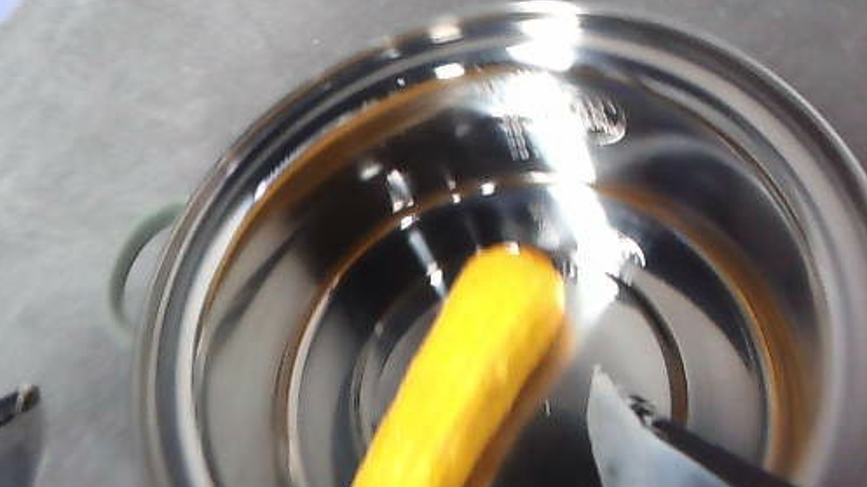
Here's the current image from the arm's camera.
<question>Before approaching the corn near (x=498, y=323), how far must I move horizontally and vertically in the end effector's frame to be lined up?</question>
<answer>right: 6.4 cm, down: 5.6 cm</answer>
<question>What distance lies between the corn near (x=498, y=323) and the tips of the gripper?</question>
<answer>about 16.9 cm</answer>
